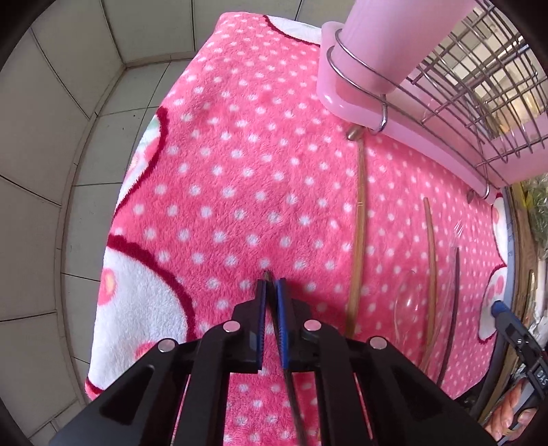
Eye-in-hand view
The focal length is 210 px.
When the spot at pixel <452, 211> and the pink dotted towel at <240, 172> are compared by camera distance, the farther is the spot at pixel <452, 211>.
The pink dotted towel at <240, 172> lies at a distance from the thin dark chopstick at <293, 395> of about 0.153m.
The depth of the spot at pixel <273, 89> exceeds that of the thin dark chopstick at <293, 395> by 0.033m.
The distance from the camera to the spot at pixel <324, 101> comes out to 0.125m.
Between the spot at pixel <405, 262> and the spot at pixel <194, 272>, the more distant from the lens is the spot at pixel <405, 262>.
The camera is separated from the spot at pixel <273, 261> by 0.126m.
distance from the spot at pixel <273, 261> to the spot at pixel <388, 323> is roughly 0.104m
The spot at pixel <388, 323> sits 0.135m from the camera.
